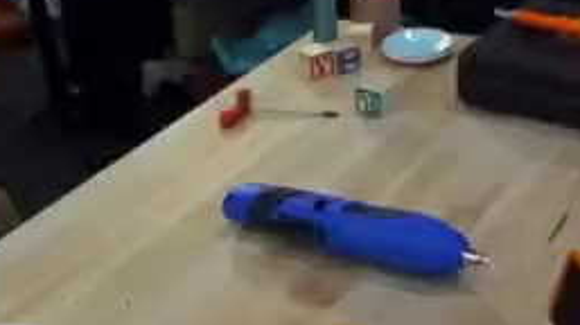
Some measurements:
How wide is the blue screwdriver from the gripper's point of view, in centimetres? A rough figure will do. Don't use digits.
Five centimetres.
